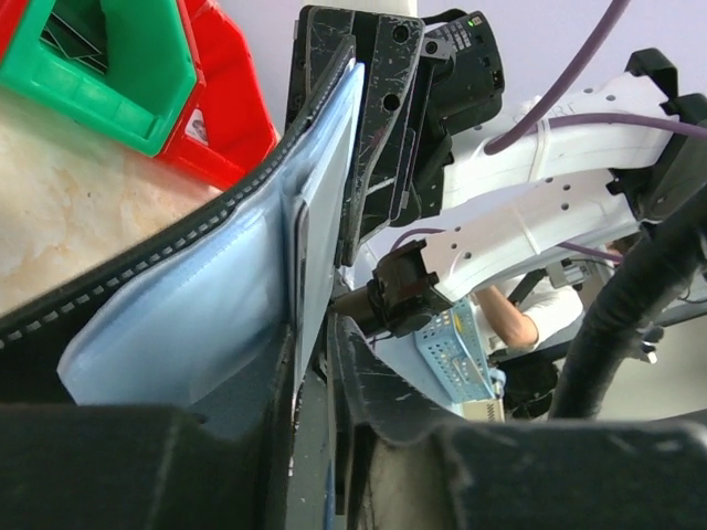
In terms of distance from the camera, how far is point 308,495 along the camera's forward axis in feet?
1.353

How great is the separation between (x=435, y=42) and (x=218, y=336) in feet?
0.776

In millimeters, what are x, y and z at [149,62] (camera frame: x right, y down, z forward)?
(-158, -157, 357)

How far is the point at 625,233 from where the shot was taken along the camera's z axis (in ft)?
1.565

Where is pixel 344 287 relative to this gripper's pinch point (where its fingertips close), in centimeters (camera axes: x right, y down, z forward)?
(-0.3, 1.3, 52.9)

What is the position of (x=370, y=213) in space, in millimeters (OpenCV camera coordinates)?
(8, -27, 254)

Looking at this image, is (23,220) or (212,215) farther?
(23,220)

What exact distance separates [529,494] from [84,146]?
37.0 centimetres

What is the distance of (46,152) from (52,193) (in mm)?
31

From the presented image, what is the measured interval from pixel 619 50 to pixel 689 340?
4.620 meters

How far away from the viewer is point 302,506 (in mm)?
397

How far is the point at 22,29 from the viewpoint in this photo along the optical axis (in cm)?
24.0

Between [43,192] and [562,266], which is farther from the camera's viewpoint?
[562,266]

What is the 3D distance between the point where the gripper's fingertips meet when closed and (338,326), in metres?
0.016

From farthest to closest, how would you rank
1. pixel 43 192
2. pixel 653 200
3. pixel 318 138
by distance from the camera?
pixel 653 200 → pixel 43 192 → pixel 318 138

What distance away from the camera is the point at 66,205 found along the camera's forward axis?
0.954 feet

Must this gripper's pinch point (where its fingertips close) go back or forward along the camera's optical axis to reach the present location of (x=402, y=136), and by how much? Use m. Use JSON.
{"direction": "forward", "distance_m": 0.095}

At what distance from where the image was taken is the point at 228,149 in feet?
1.542

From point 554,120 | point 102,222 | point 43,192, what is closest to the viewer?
point 43,192

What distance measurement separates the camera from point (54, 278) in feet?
0.860

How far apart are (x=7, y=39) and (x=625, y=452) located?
0.315m

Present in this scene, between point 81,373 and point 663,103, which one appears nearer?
point 81,373

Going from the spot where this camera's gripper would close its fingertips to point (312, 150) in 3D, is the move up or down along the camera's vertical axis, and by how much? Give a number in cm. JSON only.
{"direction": "up", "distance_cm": 5.0}

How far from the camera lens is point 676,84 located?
0.405 meters

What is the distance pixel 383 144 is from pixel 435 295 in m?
0.322

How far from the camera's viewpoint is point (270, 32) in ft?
2.262

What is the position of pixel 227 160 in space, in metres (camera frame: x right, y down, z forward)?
(-0.115, -0.094, 0.424)
